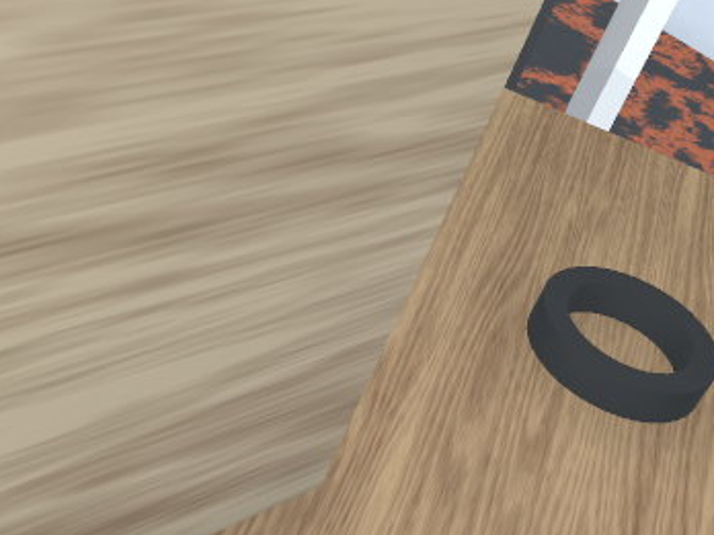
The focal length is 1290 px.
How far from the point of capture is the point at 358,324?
0.539 m

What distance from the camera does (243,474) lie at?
22.01 inches

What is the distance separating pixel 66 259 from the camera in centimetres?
38.3

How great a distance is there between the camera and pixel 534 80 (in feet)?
9.537

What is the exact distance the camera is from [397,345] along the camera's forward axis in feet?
2.379

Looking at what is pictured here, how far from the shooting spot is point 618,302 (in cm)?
80.7

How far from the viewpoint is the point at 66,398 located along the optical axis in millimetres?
432

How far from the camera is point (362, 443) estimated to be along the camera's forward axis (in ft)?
2.149

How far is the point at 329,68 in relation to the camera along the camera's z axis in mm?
411
